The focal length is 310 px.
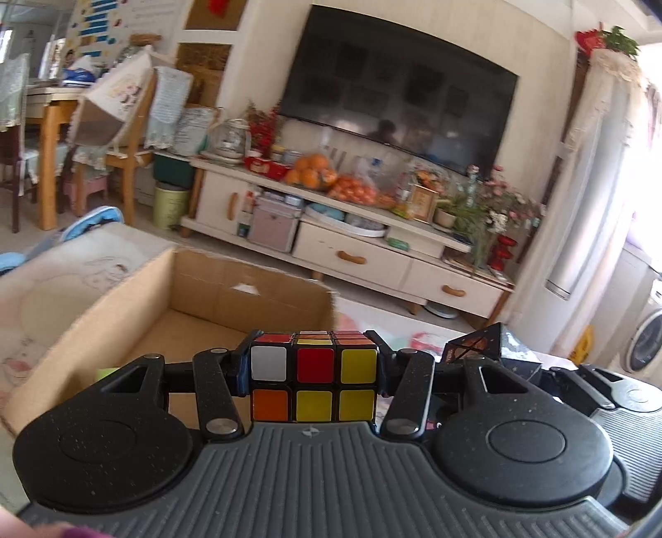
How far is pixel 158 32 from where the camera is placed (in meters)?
1.291

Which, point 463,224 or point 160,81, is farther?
point 463,224

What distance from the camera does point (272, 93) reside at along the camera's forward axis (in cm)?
143.8

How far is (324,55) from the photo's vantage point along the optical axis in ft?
4.226

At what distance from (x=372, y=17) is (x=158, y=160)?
52.64 inches

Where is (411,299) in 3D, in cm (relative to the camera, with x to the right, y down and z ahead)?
(45.2, 15.9, 141.4)

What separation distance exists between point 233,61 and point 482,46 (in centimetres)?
137.8

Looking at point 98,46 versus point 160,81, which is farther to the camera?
point 98,46

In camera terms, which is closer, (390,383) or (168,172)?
(390,383)

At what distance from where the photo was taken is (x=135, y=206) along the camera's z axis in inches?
60.74

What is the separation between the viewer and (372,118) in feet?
4.521

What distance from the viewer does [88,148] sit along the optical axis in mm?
1124

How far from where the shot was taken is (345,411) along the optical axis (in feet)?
0.346

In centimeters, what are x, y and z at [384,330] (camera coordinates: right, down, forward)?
(10.4, 10.0, 46.1)

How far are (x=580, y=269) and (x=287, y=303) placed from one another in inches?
58.57

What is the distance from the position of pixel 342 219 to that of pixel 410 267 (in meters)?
0.380

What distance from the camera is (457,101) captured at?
50.08 inches

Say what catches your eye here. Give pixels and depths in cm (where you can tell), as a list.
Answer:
- open cardboard box (231, 289): 35.1 cm
- puzzle cube (314, 379): 10.5 cm
- tabletop (49, 282)
